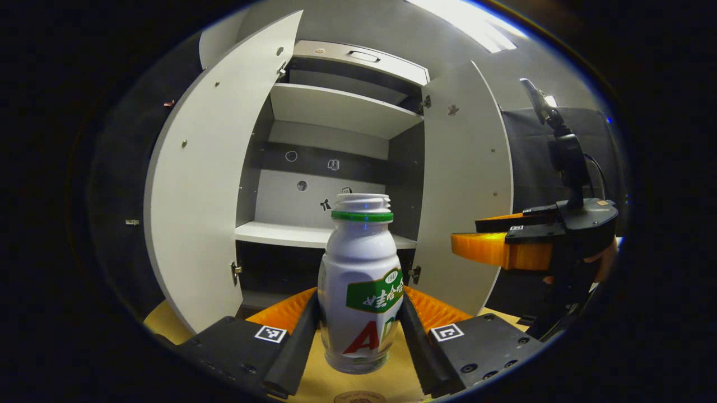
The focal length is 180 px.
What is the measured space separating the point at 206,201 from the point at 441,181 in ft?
1.613

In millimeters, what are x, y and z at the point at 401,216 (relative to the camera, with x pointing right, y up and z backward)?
(154, -48, -603)

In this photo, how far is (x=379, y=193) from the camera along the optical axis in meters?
0.742

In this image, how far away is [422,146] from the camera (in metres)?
0.513

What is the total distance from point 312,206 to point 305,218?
59mm

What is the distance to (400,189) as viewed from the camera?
0.630 meters

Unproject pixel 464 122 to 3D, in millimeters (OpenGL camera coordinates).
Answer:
(260, 225, -338)

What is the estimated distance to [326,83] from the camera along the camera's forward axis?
0.549 meters

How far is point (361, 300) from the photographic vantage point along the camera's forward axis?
0.279 ft

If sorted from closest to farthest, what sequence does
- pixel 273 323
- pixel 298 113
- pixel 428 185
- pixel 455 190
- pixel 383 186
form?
pixel 273 323
pixel 455 190
pixel 428 185
pixel 298 113
pixel 383 186

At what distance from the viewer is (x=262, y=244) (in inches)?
22.86

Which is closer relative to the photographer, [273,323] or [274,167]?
[273,323]

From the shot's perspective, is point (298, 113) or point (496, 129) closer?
point (496, 129)

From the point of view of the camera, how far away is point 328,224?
2.224 ft

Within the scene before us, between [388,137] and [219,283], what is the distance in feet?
2.625

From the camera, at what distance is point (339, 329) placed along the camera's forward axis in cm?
8.9

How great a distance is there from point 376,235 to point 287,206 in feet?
1.951

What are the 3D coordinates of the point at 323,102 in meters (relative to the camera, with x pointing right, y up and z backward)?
(-0.107, 0.363, -0.473)

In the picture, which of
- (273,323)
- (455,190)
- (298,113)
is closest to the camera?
(273,323)

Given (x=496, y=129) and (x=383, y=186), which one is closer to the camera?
(x=496, y=129)

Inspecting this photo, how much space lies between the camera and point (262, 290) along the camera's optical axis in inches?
16.10

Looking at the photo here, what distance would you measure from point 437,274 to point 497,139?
379 millimetres

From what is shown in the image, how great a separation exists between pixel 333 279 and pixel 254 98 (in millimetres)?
403
